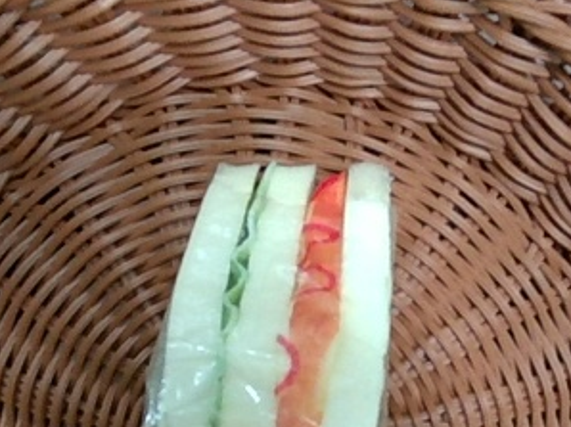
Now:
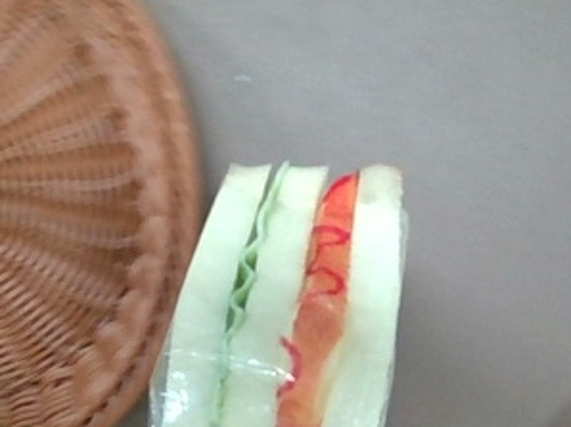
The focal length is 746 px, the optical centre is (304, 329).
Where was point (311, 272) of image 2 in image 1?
moved
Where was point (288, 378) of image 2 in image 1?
moved
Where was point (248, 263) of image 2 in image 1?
moved
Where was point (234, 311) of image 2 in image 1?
moved
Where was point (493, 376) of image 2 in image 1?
out of view
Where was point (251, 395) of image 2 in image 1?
moved
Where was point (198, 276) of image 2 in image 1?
moved
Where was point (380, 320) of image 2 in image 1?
moved
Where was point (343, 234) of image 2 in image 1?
moved
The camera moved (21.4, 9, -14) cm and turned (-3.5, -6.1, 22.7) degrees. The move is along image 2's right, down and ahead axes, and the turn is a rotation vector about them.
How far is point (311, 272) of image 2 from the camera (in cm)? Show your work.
In image 1: it moved, so can't triangulate
Depth ≈ 16.7 cm
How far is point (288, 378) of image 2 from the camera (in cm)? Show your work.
In image 1: it moved, so can't triangulate
Depth ≈ 15.0 cm
